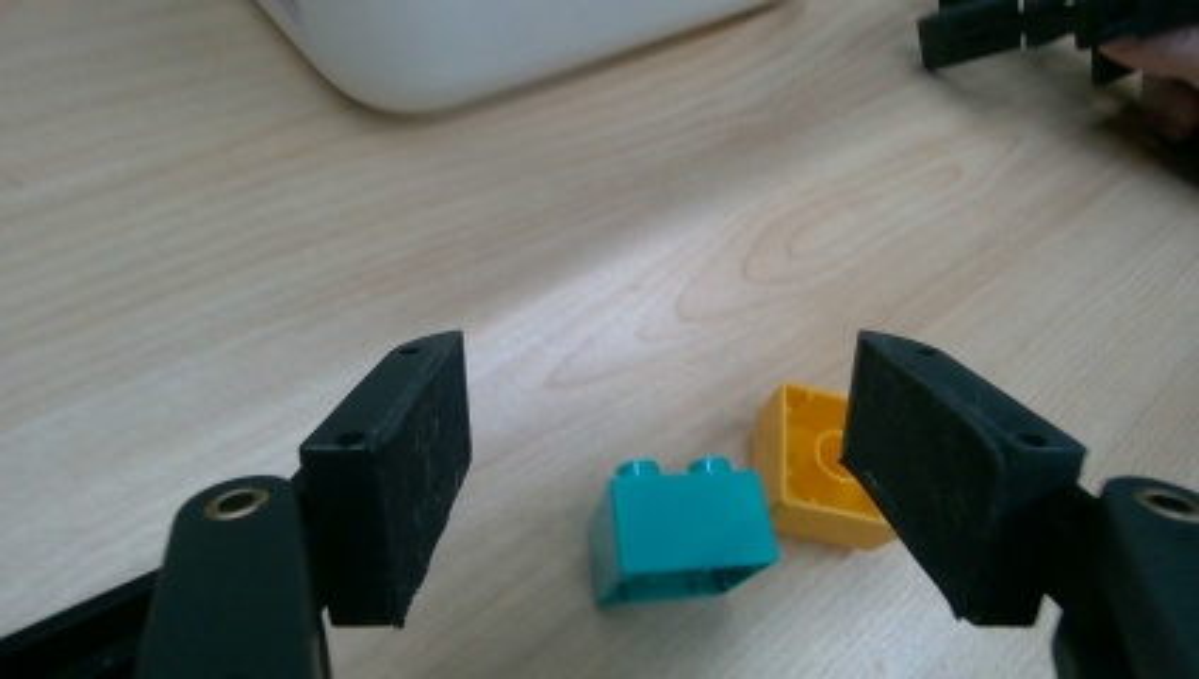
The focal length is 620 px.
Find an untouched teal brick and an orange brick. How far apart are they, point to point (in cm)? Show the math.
Untouched teal brick: pixel (682, 533), depth ≈ 12.0 cm
Orange brick: pixel (810, 479), depth ≈ 14.7 cm
Difference across the image ≈ 3.5 cm
Depth difference = 14.7 − 12.0 = 2.7 cm
Total distance = √(difference across the image² + depth difference²) = √(3.5² + 2.7²) = 4.4 cm
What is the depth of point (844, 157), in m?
0.24
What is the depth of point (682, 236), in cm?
20.6
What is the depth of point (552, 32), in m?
0.21
